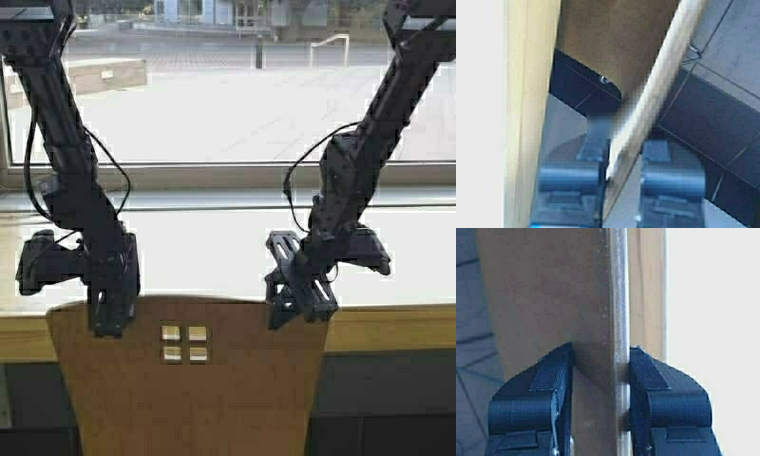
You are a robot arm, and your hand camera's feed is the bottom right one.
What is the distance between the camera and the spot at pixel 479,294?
Approximately 0.809 meters.

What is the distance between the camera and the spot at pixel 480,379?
Approximately 0.893 meters.

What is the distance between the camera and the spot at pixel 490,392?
Approximately 0.929 meters.

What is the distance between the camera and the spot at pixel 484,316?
Approximately 0.837 meters.

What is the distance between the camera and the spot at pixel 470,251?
Approximately 0.758 meters.

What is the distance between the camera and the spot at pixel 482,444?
Approximately 0.975 meters.

